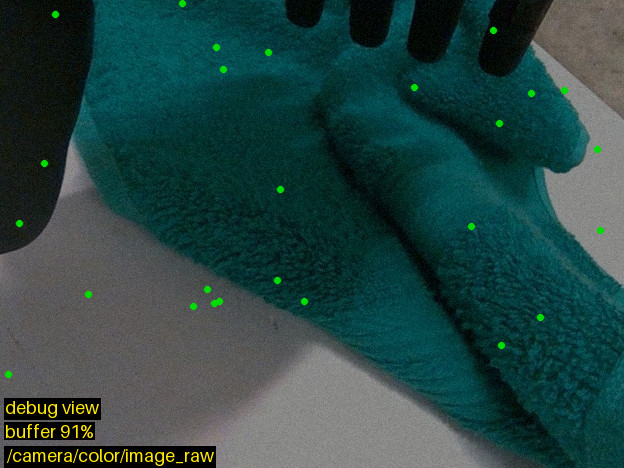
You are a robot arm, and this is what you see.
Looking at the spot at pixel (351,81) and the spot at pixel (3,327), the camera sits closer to the spot at pixel (3,327).
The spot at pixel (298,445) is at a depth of 124 mm.
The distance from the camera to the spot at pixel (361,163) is 180 mm.
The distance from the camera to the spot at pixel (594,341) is 135 mm.
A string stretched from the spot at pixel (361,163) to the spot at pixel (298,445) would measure 101 mm.
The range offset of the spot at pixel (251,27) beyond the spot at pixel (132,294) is 82 mm.
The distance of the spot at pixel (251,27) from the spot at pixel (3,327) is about 158 mm.
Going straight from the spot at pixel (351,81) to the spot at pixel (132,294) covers 137 mm.
